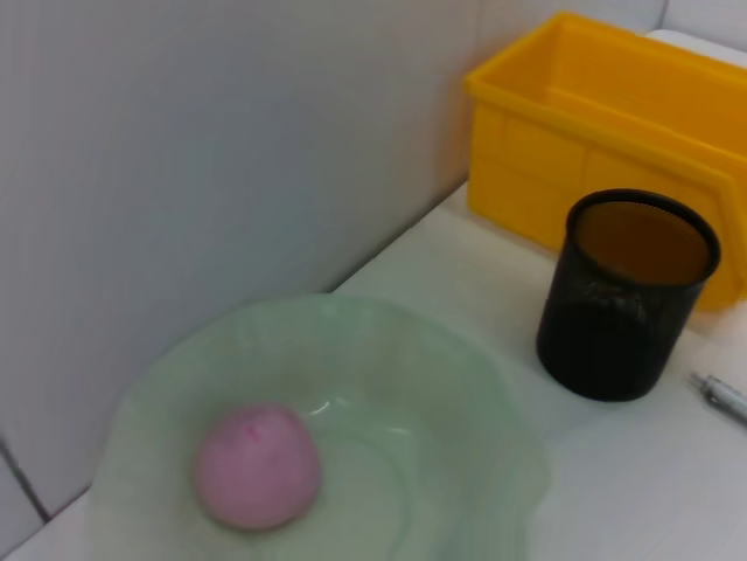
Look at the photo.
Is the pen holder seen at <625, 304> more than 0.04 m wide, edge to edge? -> yes
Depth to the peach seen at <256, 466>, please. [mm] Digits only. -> 352
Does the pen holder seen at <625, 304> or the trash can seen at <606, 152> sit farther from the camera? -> trash can
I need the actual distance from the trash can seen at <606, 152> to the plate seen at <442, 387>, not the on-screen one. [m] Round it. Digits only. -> 0.19
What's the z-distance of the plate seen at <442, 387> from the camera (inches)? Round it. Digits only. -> 16
